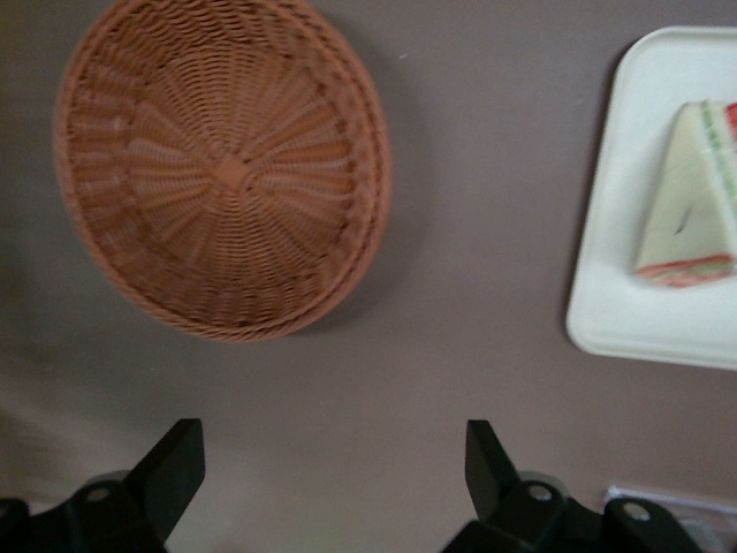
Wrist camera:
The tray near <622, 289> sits 39.3 cm from the camera.
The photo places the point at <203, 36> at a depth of 37.1 cm.
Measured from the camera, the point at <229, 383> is 48.5 cm away.
